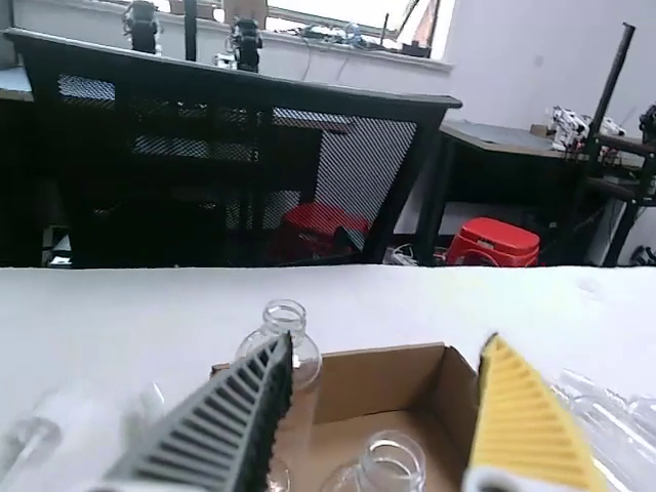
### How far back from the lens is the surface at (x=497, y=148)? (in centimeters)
Depth: 156.4 centimeters.

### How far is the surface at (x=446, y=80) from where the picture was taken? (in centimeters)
The depth is 201.0 centimeters.

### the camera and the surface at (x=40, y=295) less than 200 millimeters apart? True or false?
False

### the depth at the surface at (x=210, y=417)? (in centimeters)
About 9.2 centimeters.

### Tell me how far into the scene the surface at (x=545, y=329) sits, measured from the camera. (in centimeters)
I'd estimate 40.9 centimeters.

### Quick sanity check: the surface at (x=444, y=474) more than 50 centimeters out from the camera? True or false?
False

